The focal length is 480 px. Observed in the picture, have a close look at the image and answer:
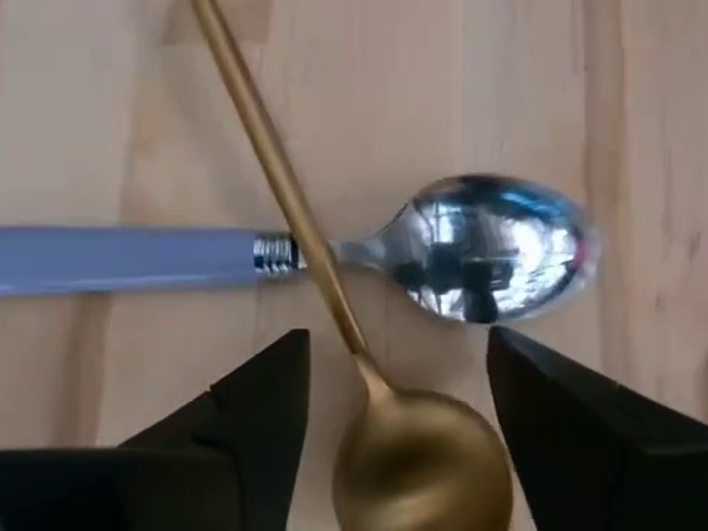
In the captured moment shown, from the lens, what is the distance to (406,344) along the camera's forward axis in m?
0.12

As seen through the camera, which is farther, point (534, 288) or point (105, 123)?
point (105, 123)

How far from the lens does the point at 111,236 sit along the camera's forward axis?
11.8cm

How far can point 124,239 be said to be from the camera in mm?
118

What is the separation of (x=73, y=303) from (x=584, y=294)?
0.13 m

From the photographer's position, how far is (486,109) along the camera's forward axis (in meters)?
0.12

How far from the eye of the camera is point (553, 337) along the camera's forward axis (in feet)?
0.37

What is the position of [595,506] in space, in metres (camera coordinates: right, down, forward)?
(0.033, 0.033, 0.066)

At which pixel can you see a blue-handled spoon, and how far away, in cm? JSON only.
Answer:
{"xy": [111, 258], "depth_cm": 11.8}

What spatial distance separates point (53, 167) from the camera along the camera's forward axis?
129 mm

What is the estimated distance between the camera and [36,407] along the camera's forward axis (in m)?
0.12

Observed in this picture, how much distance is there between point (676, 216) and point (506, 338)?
0.06 metres

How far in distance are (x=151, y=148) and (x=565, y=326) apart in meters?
0.12

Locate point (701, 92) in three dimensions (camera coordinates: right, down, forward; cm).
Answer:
(8.6, -4.3, 11.7)

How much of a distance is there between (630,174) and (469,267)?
0.05 m

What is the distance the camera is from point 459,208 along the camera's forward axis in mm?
108
